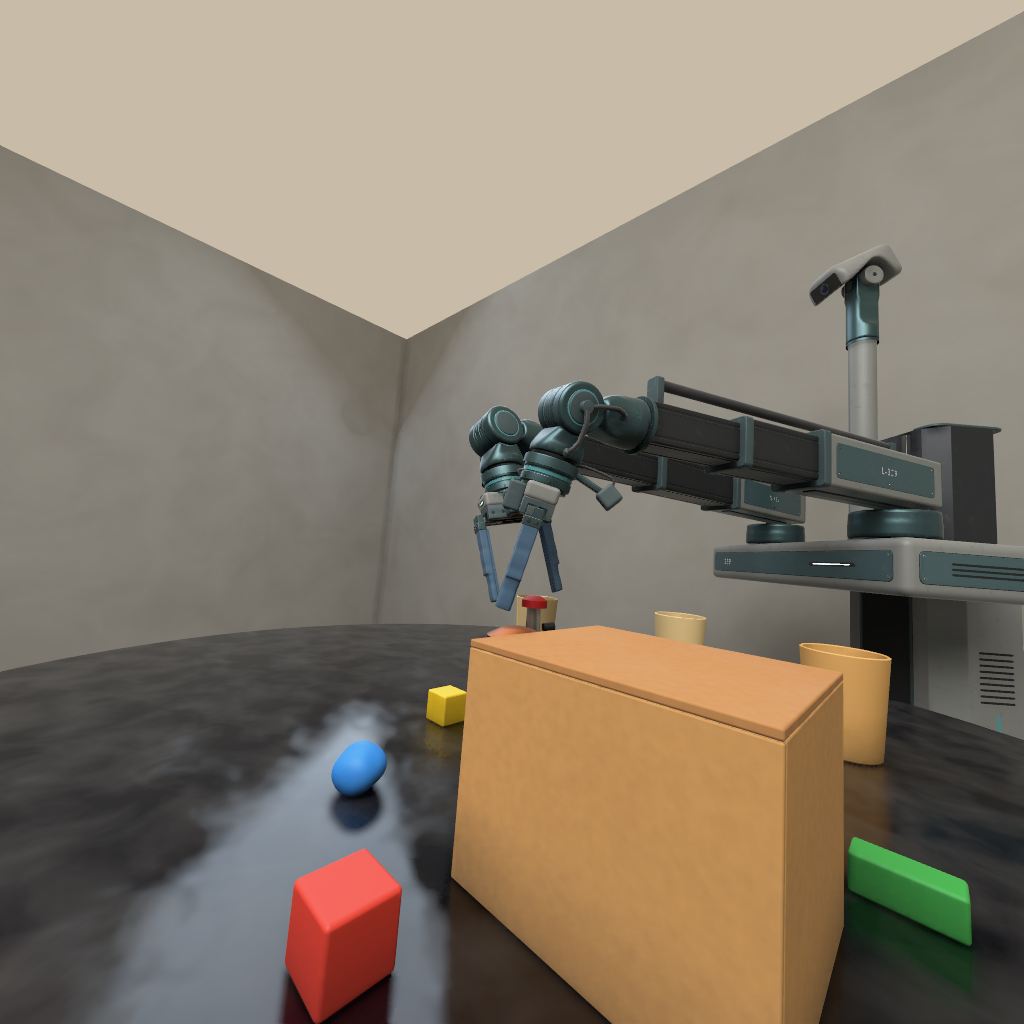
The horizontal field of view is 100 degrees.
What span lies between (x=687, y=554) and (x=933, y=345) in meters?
1.007

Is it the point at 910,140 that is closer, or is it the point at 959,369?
the point at 959,369

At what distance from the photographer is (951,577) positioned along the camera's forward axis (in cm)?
64.1

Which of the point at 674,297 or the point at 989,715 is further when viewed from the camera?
the point at 674,297

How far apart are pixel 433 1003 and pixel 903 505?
96.9 centimetres

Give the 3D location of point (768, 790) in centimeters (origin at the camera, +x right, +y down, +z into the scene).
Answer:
(7.5, 8.2, 12.7)

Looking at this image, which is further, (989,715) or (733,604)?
(733,604)

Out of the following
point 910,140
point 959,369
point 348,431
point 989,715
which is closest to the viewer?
point 989,715

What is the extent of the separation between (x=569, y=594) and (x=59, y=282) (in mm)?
3007

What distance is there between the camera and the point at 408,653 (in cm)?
65.6

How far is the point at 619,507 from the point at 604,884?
1.937 meters

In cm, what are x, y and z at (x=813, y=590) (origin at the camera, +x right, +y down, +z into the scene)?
(102.7, 26.7, 147.3)

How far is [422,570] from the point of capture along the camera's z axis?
3.050m

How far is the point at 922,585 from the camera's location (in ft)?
2.102

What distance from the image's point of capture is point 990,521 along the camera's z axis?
33.42 inches

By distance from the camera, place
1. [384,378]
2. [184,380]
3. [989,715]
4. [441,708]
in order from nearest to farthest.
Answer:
1. [441,708]
2. [989,715]
3. [184,380]
4. [384,378]

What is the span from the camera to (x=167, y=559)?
2.467 meters

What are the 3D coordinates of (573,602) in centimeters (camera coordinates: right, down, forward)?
(30.4, 44.8, 213.9)

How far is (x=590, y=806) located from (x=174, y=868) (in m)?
0.200

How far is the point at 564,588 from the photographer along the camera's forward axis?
2187 mm

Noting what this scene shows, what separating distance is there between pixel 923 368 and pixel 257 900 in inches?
75.57

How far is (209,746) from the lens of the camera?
0.322m

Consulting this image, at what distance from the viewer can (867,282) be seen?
3.213ft
